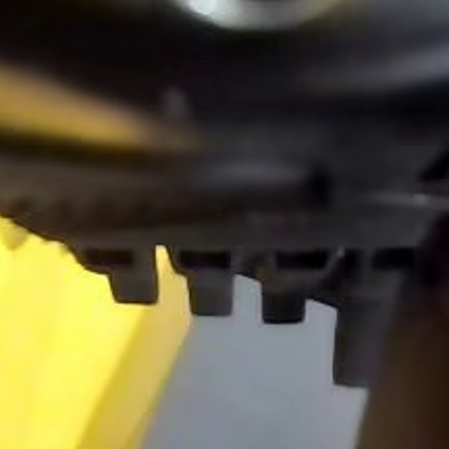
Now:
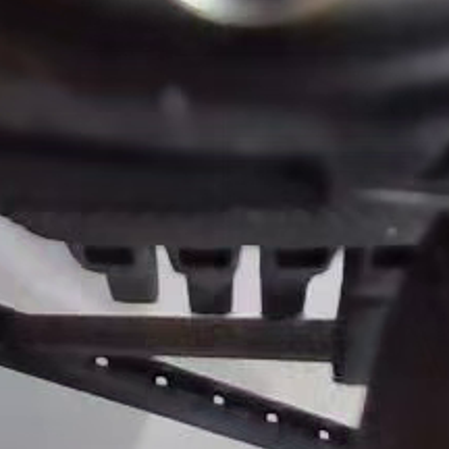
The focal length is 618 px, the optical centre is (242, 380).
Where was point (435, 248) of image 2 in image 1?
on the gripper
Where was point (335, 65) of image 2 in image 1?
on the gripper
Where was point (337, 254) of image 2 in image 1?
on the gripper
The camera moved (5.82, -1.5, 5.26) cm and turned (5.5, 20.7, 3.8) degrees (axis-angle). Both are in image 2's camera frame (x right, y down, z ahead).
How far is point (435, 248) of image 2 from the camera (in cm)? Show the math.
In image 1: it moves with the camera, so can't triangulate
Depth by eye ~ 5.7 cm
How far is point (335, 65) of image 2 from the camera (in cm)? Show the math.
In image 1: it moves with the camera, so can't triangulate
Depth by eye ~ 4.8 cm
